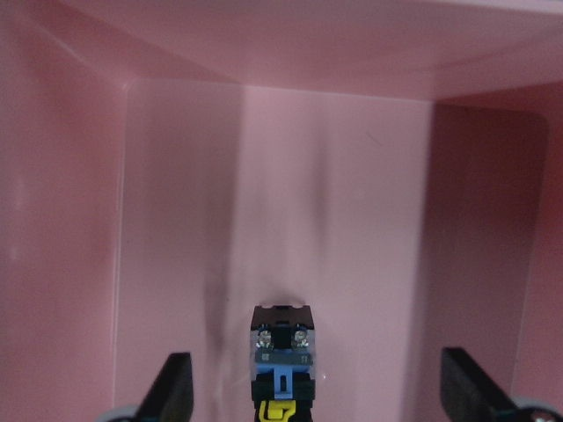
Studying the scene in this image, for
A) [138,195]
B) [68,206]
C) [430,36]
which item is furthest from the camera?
[138,195]

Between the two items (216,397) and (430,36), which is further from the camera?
(216,397)

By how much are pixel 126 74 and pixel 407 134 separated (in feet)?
0.468

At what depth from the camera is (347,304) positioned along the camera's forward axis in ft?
0.715

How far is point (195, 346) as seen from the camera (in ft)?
0.715

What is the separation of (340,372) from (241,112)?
14.8 cm

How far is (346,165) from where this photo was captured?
0.211 metres

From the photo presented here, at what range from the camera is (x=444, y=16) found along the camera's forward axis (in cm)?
11.7

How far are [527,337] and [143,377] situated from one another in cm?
20.7

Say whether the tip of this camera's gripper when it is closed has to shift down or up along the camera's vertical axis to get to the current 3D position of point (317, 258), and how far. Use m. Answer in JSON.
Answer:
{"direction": "up", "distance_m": 0.034}

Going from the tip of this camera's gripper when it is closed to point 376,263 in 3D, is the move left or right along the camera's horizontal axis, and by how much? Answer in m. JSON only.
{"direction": "right", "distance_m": 0.037}

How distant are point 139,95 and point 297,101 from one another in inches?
3.14

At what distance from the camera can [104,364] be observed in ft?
0.691

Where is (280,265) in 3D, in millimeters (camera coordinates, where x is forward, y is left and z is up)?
(215, 1, -28)

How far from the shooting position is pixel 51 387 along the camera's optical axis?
0.538 feet

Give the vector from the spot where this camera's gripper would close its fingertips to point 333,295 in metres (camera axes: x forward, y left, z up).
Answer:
(0.057, -0.015, 0.013)

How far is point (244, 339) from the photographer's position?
219 mm

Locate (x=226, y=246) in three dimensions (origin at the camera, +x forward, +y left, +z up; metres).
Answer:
(0.214, 0.029, -0.018)

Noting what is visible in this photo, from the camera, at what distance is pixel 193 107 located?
20.7 centimetres

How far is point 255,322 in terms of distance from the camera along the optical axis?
0.190 metres

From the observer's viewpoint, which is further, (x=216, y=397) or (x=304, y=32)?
(x=216, y=397)

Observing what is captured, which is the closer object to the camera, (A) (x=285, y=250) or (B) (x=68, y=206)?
(B) (x=68, y=206)

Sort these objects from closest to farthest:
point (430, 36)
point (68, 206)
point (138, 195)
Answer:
point (430, 36)
point (68, 206)
point (138, 195)

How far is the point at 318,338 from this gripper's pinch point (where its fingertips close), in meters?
0.060

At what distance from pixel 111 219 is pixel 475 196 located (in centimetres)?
18.7

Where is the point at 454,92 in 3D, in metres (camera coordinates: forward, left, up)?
(0.191, -0.081, 0.056)
